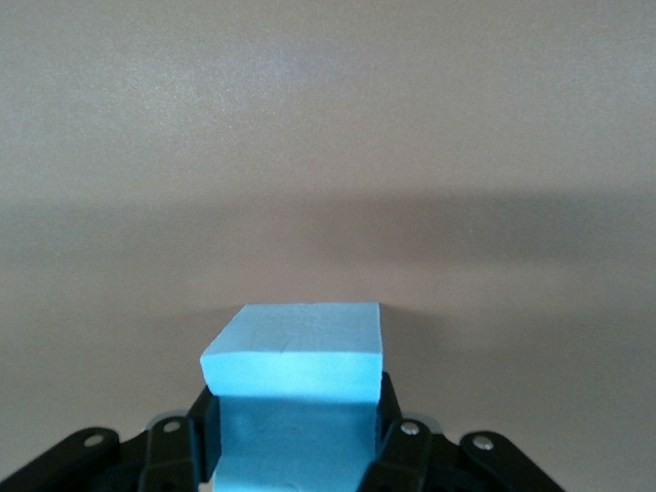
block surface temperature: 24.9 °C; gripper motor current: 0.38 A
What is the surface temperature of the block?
The block's surface temperature is 24.9 °C.
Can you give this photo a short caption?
Light blue block in a black robot gripper
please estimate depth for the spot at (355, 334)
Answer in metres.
about 0.144 m
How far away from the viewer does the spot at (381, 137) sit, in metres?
about 0.167 m
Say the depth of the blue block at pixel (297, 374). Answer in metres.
about 0.130 m
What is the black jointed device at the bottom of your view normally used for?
Gripping and holding objects
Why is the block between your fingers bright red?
The block between your fingers is light blue, not red.
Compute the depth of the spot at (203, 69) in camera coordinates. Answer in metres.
about 0.167 m
